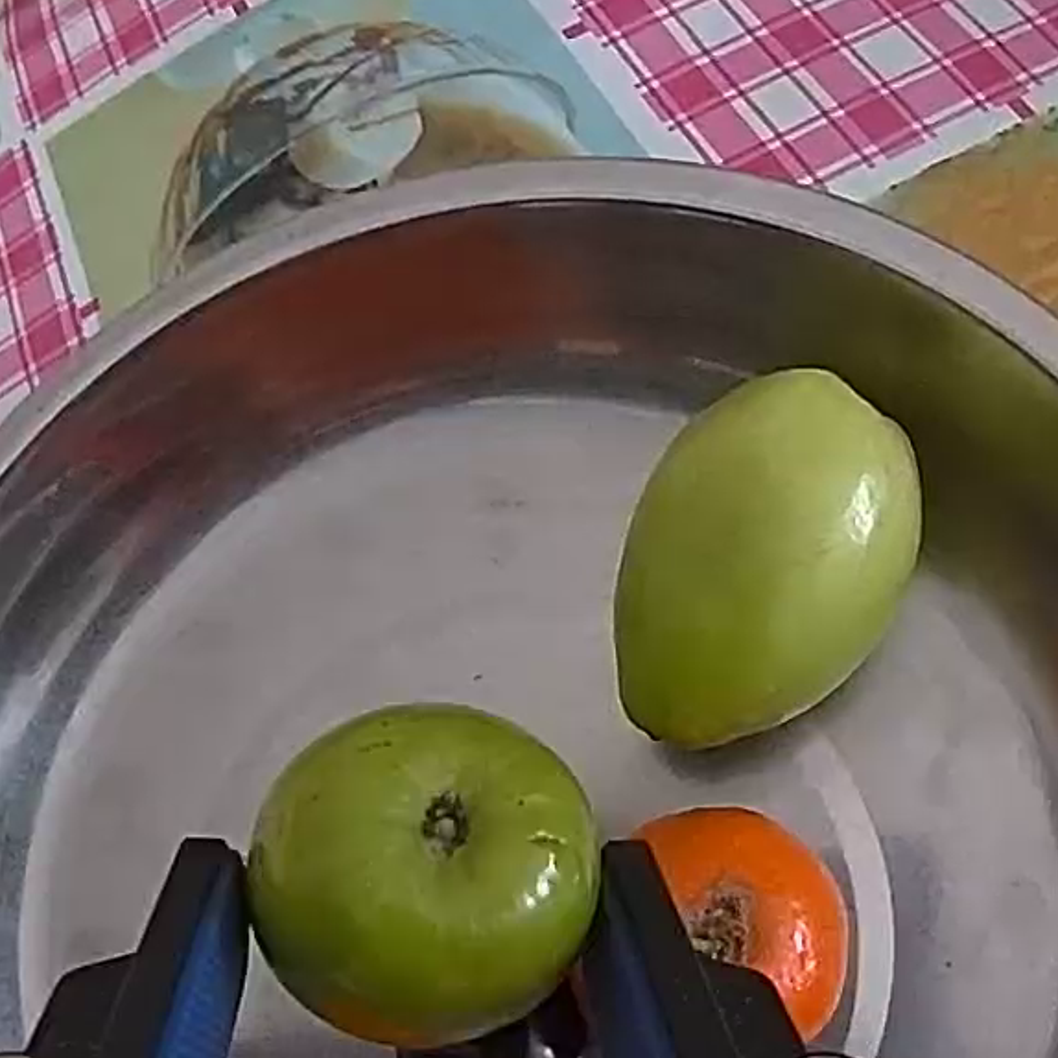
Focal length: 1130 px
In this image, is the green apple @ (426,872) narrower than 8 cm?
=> yes
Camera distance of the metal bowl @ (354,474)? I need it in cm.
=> It's 19.7 cm away.
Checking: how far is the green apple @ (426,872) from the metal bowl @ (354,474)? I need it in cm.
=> Roughly 10.7 cm in a straight line.
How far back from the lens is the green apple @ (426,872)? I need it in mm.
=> Somewhere near 100 mm.
